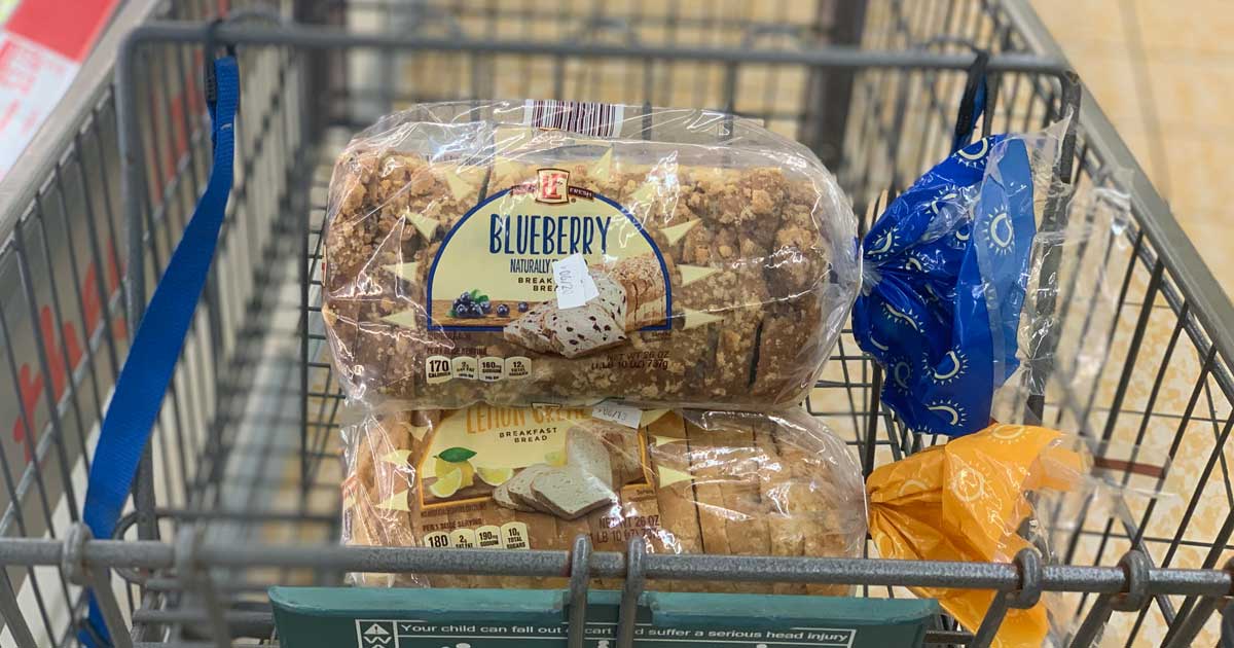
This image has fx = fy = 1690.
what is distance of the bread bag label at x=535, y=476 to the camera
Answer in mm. 655 mm
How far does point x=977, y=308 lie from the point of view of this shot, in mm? 671 mm
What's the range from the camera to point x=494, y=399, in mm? 675 mm
